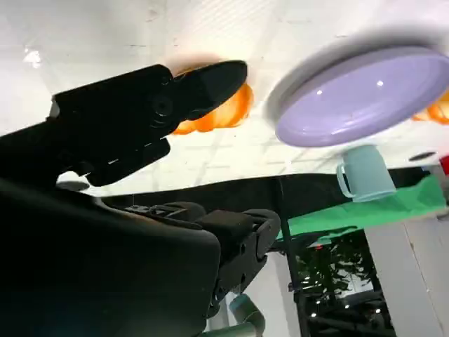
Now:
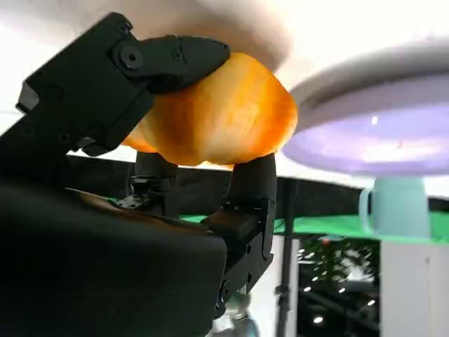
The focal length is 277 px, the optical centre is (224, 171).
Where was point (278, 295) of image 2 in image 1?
[291, 292]
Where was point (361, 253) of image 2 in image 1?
[353, 261]
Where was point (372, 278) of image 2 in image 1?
[370, 283]
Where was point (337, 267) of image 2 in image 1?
[335, 279]
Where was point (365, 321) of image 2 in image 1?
[378, 330]
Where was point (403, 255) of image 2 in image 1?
[390, 248]
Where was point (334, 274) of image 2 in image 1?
[335, 288]
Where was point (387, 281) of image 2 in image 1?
[384, 277]
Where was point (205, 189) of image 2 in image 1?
[205, 211]
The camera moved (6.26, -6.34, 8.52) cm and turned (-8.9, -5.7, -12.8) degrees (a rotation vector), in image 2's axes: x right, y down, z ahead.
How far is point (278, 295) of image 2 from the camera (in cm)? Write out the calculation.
Same point in image 1: (291, 292)
Lens distortion: small
Corrected for the turn = (291, 292) rotated by (8.9, 5.7, 12.8) degrees = (293, 260)
Disparity in y = 260 - 295 = -35 px
Pixels from centre = 260 - 171 = 89 px
Depth = (focal length * move down - pixels from centre * move ahead) / disparity = (277 * (-6.34) - 89 * 8.52) / (-35) = (-1756.18 - 758.28) / (-35) = -2514.46 / (-35) = 71.8 cm
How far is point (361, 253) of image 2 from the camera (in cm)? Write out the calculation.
Same point in image 1: (353, 261)
Lens distortion: small
Corrected for the turn = (353, 261) rotated by (8.9, 5.7, 12.8) degrees = (362, 248)
Disparity in y = 248 - 253 = -5 px, too small to triangulate
Estimated depth ~ 407.9 cm
